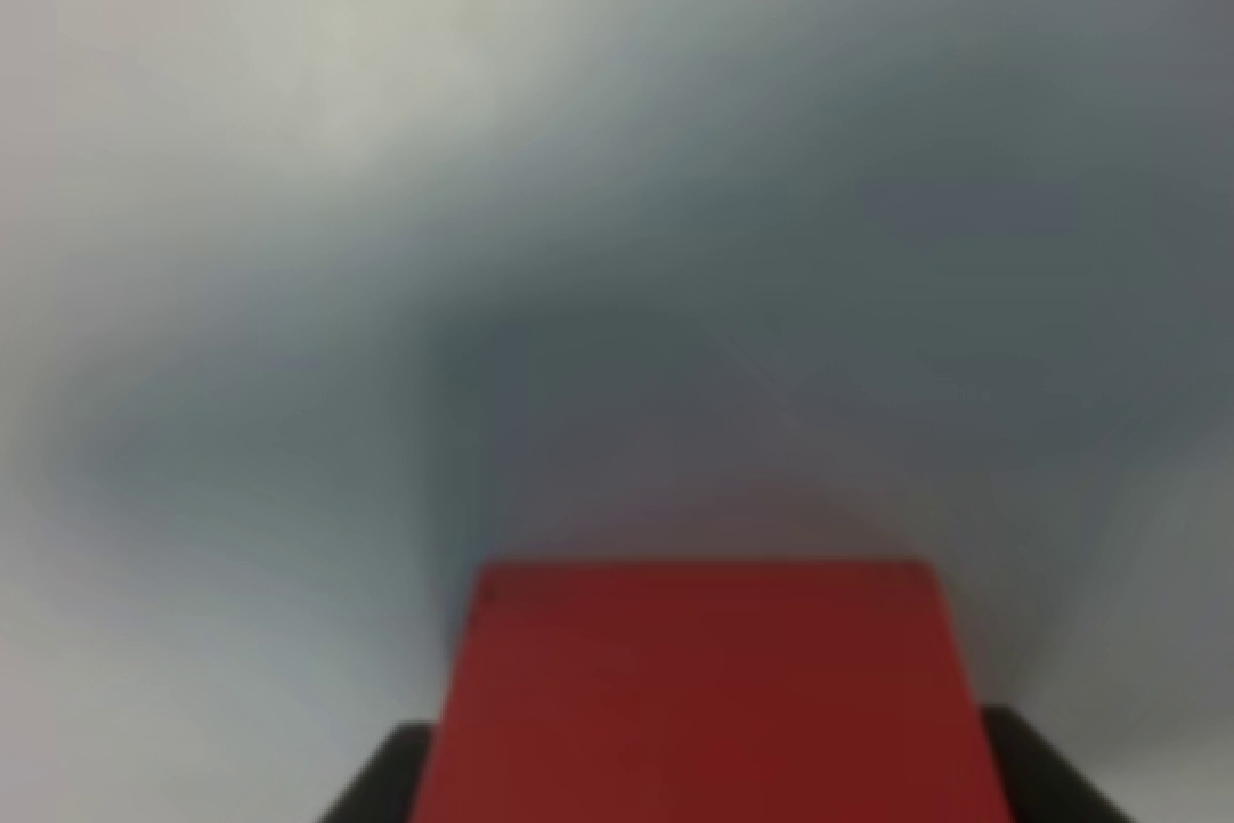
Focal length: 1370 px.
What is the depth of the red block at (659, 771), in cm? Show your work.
True span ≈ 4.1 cm
Endpoints: (427, 771), (993, 771)
Span in pixels = 993 - 427 = 566 px
Distance = focal length · true span / span in pixels = 1370 · 4.1 / 566 = 9.9 cm
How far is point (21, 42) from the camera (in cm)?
10.0
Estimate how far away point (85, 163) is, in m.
0.105
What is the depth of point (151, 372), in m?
0.113
